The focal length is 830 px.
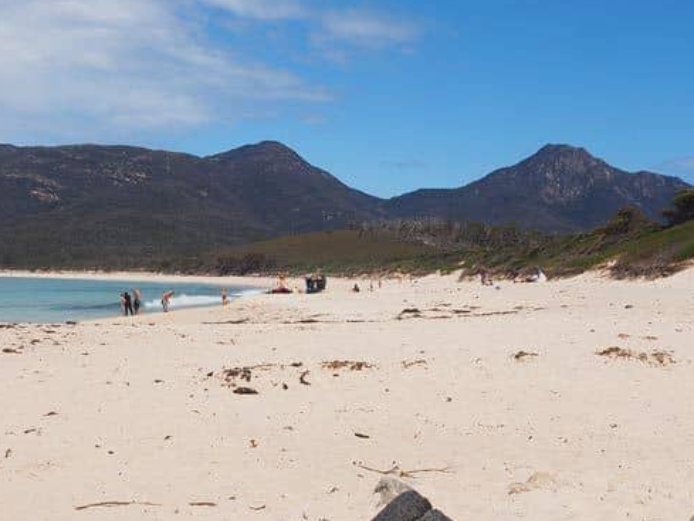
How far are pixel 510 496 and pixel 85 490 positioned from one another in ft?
13.3

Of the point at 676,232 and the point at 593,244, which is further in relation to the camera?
the point at 593,244

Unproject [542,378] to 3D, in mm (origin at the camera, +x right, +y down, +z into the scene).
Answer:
(3143, 1905, 13401)

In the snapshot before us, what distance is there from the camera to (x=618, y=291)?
118ft

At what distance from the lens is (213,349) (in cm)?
1904

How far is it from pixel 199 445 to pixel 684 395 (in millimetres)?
6946

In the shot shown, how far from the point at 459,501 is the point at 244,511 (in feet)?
6.32

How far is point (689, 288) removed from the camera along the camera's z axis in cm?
3408

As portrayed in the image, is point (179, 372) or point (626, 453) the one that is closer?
point (626, 453)

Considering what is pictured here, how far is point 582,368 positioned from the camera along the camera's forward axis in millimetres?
14115

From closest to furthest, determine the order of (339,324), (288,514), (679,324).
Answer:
(288,514) < (679,324) < (339,324)

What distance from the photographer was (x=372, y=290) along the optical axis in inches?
2170

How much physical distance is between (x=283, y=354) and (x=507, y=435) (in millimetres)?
8565

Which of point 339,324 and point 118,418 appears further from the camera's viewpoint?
point 339,324

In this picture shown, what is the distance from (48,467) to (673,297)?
25.6 meters

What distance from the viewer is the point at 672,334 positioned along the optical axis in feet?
60.8

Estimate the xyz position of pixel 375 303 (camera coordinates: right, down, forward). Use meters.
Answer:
(1.40, 2.17, 41.70)

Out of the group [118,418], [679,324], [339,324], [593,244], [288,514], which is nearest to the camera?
[288,514]

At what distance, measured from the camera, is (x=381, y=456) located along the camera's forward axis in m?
9.24

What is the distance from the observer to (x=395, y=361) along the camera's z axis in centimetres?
1586

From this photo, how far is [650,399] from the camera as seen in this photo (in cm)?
1170

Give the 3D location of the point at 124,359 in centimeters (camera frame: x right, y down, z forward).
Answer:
(-465, 208, 1711)

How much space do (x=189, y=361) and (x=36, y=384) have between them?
3.38 m
